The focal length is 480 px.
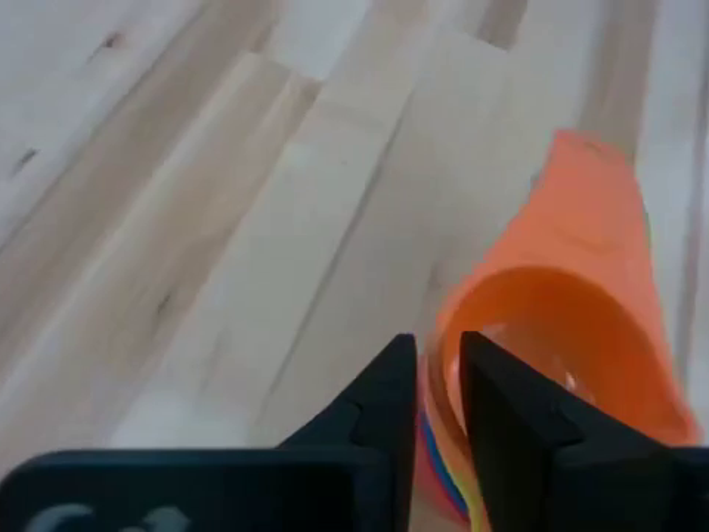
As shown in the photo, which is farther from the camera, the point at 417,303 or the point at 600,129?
the point at 600,129

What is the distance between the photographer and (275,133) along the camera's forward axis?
23.8cm

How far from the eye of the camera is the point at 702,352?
21.8 centimetres

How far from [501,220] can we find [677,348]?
0.343 feet

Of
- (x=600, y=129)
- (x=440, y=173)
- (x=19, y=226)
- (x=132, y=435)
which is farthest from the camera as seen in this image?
(x=600, y=129)

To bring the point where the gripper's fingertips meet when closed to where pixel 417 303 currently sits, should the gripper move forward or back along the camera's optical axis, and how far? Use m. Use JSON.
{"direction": "forward", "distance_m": 0.103}

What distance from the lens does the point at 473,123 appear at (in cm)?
25.7

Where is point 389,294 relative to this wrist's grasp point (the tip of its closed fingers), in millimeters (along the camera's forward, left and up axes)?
(103, 3, 8)

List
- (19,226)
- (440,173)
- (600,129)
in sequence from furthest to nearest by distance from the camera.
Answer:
(600,129) → (440,173) → (19,226)

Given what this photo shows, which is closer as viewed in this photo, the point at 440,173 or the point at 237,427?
the point at 237,427

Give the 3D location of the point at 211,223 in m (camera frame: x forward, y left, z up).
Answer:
(0.214, 0.062, 0.018)

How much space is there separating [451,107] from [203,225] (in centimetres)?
14.5

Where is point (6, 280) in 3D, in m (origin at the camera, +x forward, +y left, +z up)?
(0.194, 0.134, -0.005)

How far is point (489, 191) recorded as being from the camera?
0.240 metres

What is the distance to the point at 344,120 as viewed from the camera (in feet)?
0.808

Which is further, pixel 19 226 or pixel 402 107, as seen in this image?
pixel 402 107

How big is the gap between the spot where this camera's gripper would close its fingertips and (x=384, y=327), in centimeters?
9.7

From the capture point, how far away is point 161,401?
0.601ft

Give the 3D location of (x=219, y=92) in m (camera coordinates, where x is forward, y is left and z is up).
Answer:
(0.243, 0.066, 0.086)

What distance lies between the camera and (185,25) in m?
0.258

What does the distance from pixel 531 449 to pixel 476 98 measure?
23.9 centimetres

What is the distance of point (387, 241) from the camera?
22.1 cm

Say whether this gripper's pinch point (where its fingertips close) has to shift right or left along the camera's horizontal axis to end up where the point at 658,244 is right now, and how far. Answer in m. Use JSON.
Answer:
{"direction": "right", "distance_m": 0.142}

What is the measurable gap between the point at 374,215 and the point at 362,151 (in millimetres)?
36

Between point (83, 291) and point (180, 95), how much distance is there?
10.5cm

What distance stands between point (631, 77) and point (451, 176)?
15.5 centimetres

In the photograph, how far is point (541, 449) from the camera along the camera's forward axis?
59mm
